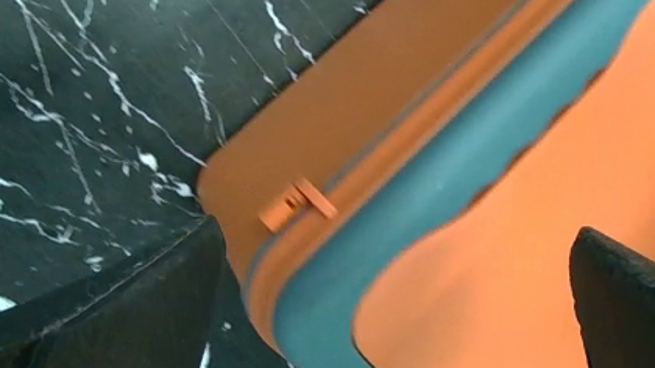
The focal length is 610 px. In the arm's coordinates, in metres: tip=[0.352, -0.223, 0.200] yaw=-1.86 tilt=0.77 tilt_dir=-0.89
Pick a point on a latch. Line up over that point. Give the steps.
Latch: at (298, 194)
Where the gripper would land: (322, 184)
Gap right in the image ≈ -0.006 m
Gap up in the image ≈ -0.003 m
Image right, in the arm's axes = (cos(yaw), sin(yaw)) = (cos(-1.86), sin(-1.86)) = (-0.285, -0.958)
Image up, in the arm's axes = (-sin(yaw), cos(yaw)) = (0.958, -0.285)
Move = gap right * image right + gap up * image up = -0.006 * (-0.285, -0.958) + (-0.003) * (0.958, -0.285) = (-0.001, 0.007) m
Target = tip + move = (0.352, -0.223) + (-0.001, 0.007) = (0.351, -0.216) m
Distance to move = sqrt((-0.001)^2 + 0.007^2) = 0.007 m
Lined up before the move (within 0.02 m)? 0.007 < 0.02, so yes
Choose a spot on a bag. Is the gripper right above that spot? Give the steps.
Bag: at (562, 77)
Where the gripper would land: (322, 184)
Gap right in the image ≈ 0.073 m
Gap up in the image ≈ 0.031 m
Image right, in the arm's axes = (cos(yaw), sin(yaw)) = (cos(-1.86), sin(-1.86)) = (-0.285, -0.958)
Image up, in the arm's axes = (-sin(yaw), cos(yaw)) = (0.958, -0.285)
Move = gap right * image right + gap up * image up = 0.073 * (-0.285, -0.958) + 0.031 * (0.958, -0.285) = (0.009, -0.079) m
Target = tip + move = (0.352, -0.223) + (0.009, -0.079) = (0.361, -0.302) m
Distance to move = sqrt(0.009^2 + (-0.079)^2) = 0.080 m
Lined up (within 0.02 m)? 0.080 >= 0.02, so no
